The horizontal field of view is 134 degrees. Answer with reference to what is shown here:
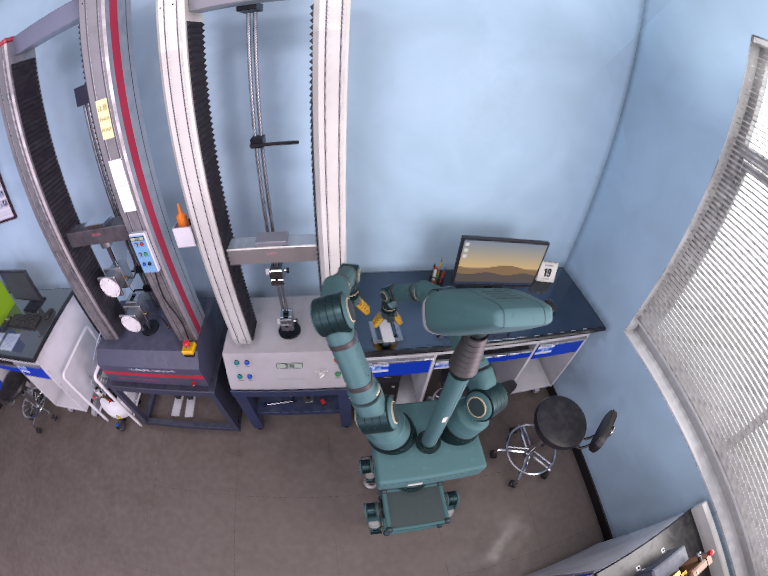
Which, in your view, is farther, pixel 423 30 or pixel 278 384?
pixel 278 384

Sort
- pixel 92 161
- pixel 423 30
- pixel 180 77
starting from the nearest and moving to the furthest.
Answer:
pixel 180 77 → pixel 423 30 → pixel 92 161

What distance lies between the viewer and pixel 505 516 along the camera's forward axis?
157.5 cm

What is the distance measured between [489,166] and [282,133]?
102.2 centimetres

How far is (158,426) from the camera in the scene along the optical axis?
1.813 m

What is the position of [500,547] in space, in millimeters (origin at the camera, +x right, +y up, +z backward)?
(688, -1532, -1424)

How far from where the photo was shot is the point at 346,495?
167.2cm

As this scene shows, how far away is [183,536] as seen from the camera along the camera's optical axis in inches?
51.17

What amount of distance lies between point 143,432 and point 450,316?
7.922 ft

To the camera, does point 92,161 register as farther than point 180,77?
Yes

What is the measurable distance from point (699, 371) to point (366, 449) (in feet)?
6.381

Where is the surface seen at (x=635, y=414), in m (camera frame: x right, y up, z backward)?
(1.417, -0.713, -1.370)

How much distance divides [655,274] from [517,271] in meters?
0.781

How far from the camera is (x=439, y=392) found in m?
2.261

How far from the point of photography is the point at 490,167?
1545 mm

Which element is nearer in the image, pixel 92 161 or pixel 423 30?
pixel 423 30

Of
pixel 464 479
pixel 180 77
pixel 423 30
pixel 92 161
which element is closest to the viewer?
pixel 180 77

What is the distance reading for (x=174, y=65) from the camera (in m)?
0.686

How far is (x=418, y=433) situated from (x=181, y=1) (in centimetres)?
159.3

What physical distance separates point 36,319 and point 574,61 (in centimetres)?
354.5

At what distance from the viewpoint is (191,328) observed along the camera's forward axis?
1.452m

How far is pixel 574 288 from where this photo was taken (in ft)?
6.232

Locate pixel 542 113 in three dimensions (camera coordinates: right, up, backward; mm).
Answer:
(796, 876, -1352)
